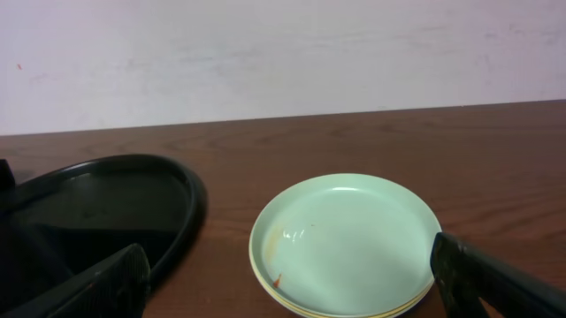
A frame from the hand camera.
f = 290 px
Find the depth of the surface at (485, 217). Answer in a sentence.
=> The estimated depth of the surface at (485, 217) from the camera is 0.314 m.
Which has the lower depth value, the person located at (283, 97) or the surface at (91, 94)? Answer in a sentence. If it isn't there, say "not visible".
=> not visible
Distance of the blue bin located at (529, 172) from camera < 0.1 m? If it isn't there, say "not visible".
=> not visible
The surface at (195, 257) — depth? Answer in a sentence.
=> The surface at (195, 257) lies at roughly 0.317 m from the camera.
